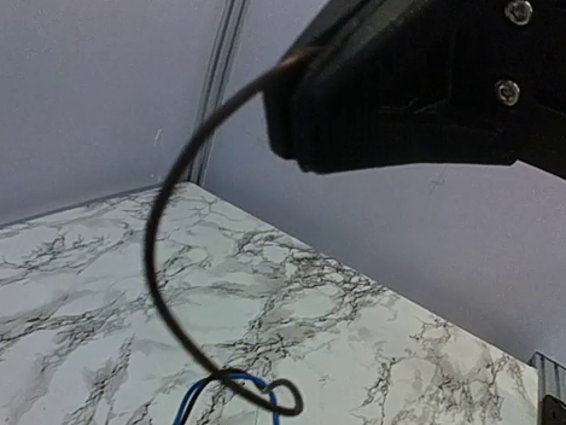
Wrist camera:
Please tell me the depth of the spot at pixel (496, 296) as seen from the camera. Its depth is about 576 mm.
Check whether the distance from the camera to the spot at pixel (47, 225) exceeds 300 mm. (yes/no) yes
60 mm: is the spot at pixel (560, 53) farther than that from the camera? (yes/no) yes
